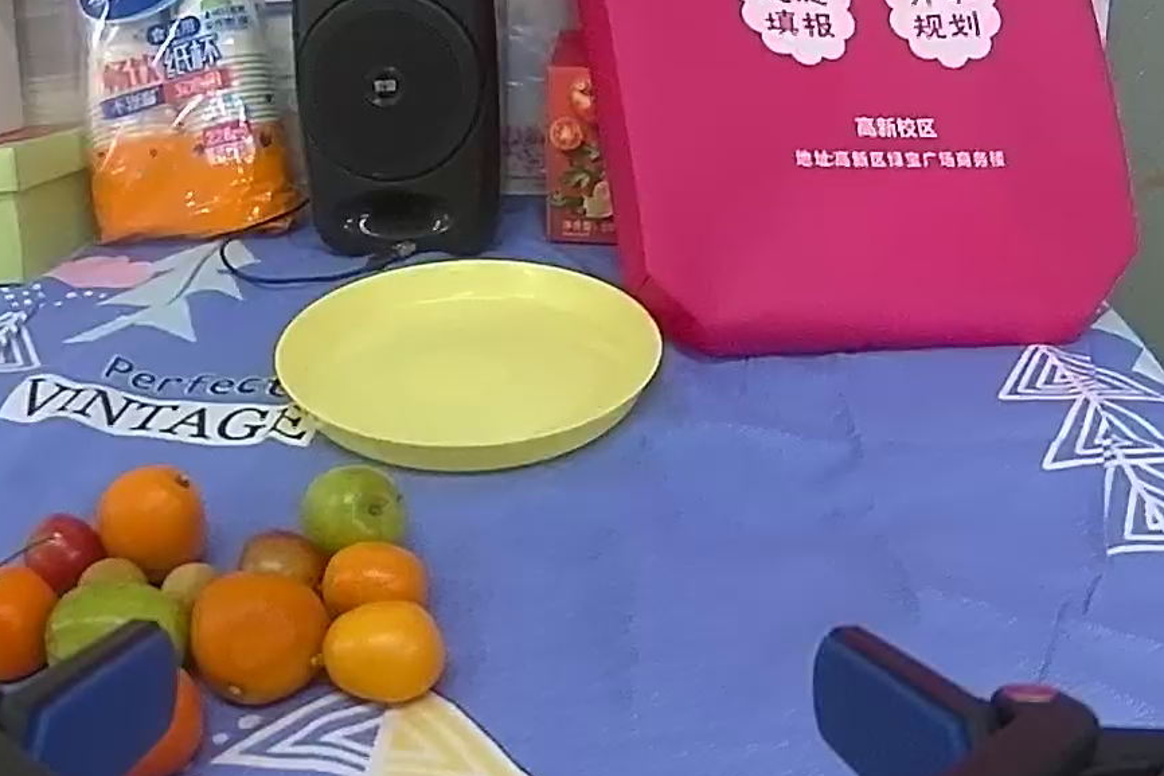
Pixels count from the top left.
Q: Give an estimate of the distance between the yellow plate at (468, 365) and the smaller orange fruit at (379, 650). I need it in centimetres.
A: Approximately 23.0 centimetres.
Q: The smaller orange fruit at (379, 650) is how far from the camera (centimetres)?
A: Approximately 28.0 centimetres.
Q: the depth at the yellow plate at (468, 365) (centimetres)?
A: Approximately 49.2 centimetres.
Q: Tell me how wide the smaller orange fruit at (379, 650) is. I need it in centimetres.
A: Approximately 3.5 centimetres.
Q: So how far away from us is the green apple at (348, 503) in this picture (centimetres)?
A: Approximately 34.1 centimetres.
